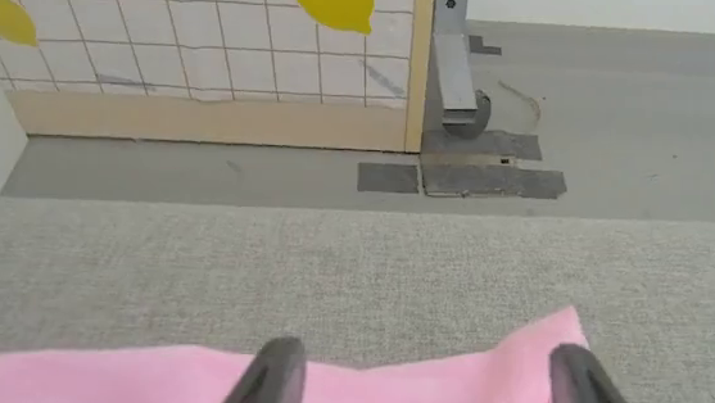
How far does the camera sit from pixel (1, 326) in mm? 213 millimetres
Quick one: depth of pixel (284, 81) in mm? 737 millimetres
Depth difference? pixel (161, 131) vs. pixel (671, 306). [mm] 574 millimetres
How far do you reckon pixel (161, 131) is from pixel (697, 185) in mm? 671 millimetres
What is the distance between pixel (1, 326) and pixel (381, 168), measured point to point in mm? 610 millimetres
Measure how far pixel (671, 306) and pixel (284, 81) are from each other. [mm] 579 millimetres
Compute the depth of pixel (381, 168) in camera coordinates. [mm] 799 millimetres
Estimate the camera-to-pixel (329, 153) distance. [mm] 812 millimetres
